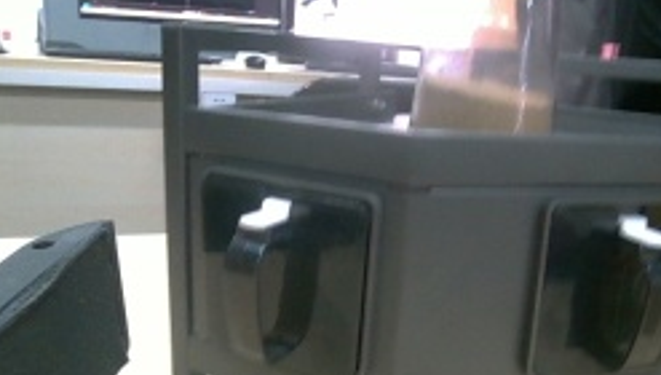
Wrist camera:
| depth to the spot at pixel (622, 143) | 22.5 cm |
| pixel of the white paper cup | not in view |
